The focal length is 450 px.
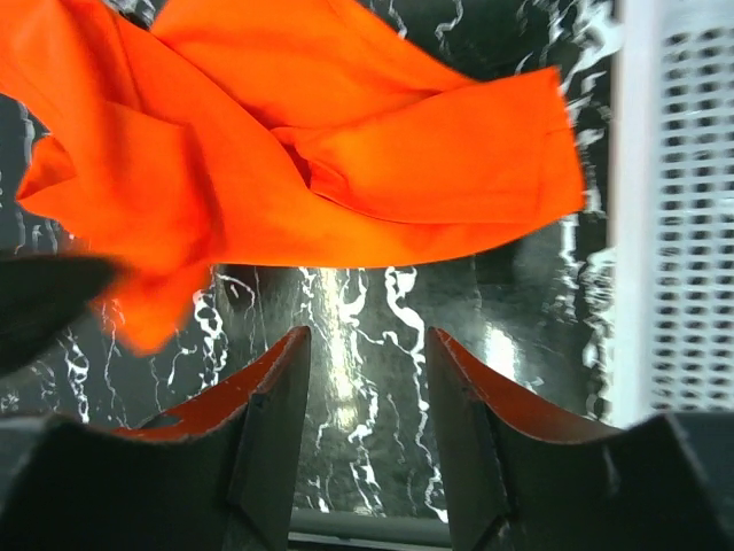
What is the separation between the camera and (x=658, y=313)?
29.1cm

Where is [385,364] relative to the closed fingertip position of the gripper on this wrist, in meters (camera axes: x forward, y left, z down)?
(0.198, -0.013, 0.045)

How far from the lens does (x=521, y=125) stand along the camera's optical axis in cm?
27.2

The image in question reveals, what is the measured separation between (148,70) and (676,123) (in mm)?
354

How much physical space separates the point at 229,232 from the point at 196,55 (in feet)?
0.414

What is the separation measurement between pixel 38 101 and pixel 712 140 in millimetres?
486

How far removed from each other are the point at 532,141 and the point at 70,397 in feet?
1.548

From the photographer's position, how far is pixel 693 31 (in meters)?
0.258

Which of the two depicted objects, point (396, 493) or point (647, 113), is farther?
point (396, 493)

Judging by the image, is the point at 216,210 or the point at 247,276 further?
the point at 247,276

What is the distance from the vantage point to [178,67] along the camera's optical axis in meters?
0.314

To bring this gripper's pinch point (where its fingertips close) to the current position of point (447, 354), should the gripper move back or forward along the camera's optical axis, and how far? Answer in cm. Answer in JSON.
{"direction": "back", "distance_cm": 3.2}

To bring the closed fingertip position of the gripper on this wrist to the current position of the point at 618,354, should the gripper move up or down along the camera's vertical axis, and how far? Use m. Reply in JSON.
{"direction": "down", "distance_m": 0.031}

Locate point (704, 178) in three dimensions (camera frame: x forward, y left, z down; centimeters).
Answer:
(27.1, -20.3, -6.2)

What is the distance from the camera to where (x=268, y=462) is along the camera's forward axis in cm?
9.2

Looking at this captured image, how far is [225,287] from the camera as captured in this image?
0.369 metres

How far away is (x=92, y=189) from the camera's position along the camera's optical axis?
11.96 inches

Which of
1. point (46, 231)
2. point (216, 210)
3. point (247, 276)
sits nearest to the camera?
point (216, 210)

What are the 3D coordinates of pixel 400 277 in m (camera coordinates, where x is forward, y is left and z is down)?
(0.331, -0.021, -0.002)

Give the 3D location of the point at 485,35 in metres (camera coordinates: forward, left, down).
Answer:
(0.285, -0.073, -0.157)

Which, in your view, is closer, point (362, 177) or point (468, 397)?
point (468, 397)

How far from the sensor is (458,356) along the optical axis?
0.377 ft

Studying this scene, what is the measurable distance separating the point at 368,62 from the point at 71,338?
0.368 metres

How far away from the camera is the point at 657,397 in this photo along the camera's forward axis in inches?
11.87

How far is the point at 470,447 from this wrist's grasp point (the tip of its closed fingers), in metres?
0.069

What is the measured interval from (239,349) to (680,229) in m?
0.333

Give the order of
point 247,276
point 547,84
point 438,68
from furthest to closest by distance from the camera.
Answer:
point 247,276
point 438,68
point 547,84
